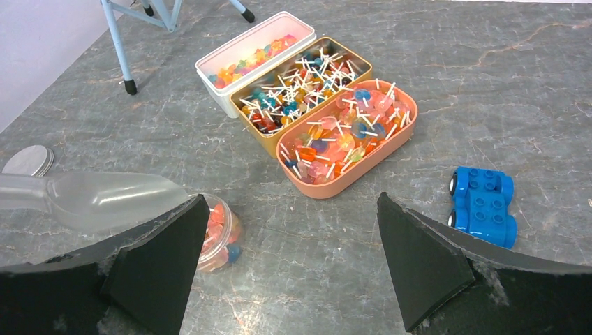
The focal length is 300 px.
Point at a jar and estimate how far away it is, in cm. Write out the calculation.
Pixel: (223, 242)
Opposite edges: (219, 269), (222, 200)
Apparent size = √((222 - 219)² + (269 - 200)²) = 69 px
Physical size ≈ 8.1 cm
Depth = focal length · physical size / apparent size = 300 · 8.1 / 69 = 35.2 cm
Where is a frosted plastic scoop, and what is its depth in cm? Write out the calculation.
Pixel: (95, 202)
Opposite edges: (94, 172), (94, 231)
Apparent size = 231 - 172 = 59 px
Physical size ≈ 5.2 cm
Depth = focal length · physical size / apparent size = 300 · 5.2 / 59 = 26.4 cm
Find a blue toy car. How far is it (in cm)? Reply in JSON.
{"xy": [482, 188], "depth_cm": 33.6}
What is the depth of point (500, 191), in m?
0.325
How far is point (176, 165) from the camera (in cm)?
46.7
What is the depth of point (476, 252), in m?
0.077
